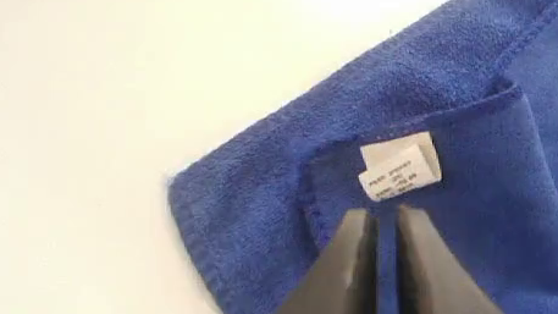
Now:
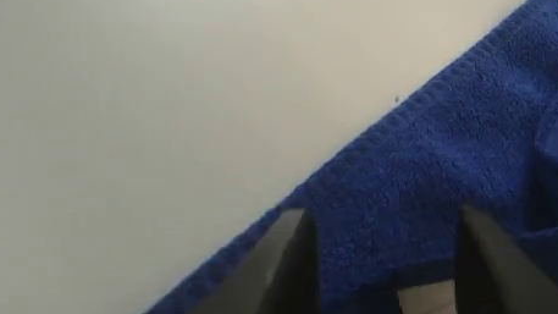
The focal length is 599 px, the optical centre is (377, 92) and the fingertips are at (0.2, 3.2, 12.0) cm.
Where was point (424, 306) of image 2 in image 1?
[378, 157]
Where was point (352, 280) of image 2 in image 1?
[330, 138]
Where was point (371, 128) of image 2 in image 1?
[369, 51]
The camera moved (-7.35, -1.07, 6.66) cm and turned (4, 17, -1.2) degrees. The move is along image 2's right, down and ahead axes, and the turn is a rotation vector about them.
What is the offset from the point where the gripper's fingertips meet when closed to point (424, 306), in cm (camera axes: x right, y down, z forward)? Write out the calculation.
In image 1: (378, 157)
Lens distortion: small
Corrected for the turn = (378, 157) rotated by (-4, -17, 1.2) degrees = (192, 202)
Disparity in x = 192 - 424 = -232 px
Pixels from centre = 192 - 377 = -185 px
Depth = (focal length · move right - pixels from centre · move ahead) / disparity = (599 · (-7.35) - (-185) · 6.66) / (-232) = (-4402.65 - (-1232.1)) / (-232) = -3170.55 / (-232) = 13.7 cm
Right of the camera = (x - centre x) · depth / focal length = (424 - 377) · 13.7 / 599 = 1.1 cm
Down from the camera = (y - centre y) · depth / focal length = (306 - 92) · 13.7 / 599 = 4.9 cm
Offset = (right, down, depth) - fingertips = (1.1, 4.9, 13.7) - (0.2, 3.2, 12.0) = (0.9, 1.7, 1.7) cm
Between the fingers? no
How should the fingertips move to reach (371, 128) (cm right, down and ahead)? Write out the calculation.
In image 1: (369, 51)
Lens distortion: small
Corrected for the turn = (369, 51) rotated by (-4, -17, 1.2) degrees = (186, 90)
Disparity in x = 186 - 371 = -185 px
Pixels from centre = 186 - 377 = -191 px
Depth = (focal length · move right - pixels from centre · move ahead) / disparity = (599 · (-7.35) - (-191) · 6.66) / (-185) = (-4402.65 - (-1272.06)) / (-185) = -3130.59 / (-185) = 16.9 cm
Right of the camera = (x - centre x) · depth / focal length = (371 - 377) · 16.9 / 599 = -0.2 cm
Down from the camera = (y - centre y) · depth / focal length = (128 - 92) · 16.9 / 599 = 1.0 cm
Offset = (right, down, depth) - fingertips = (-0.2, 1.0, 16.9) - (0.2, 3.2, 12.0) = (-0.4, -2.2, 4.9) cm
Between the fingers? no
